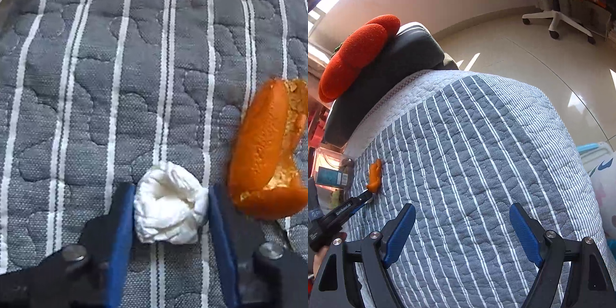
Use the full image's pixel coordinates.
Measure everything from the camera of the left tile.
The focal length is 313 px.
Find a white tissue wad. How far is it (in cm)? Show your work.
Position in the image: (171, 211)
Edges: (169, 242), (172, 162)
Size in pixels = √((172 − 169)² + (242 − 162)²) = 80 px
Physical size ≈ 3.2 cm
Distance from the camera = focal length × physical size / size in pixels = 313 × 3.2 / 80 = 12.5 cm
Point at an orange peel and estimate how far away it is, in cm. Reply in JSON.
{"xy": [267, 152], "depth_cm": 12.6}
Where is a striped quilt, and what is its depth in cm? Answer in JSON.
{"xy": [93, 111], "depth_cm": 12.9}
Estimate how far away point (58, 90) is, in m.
0.127
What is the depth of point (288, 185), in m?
0.119
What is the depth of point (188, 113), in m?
0.139
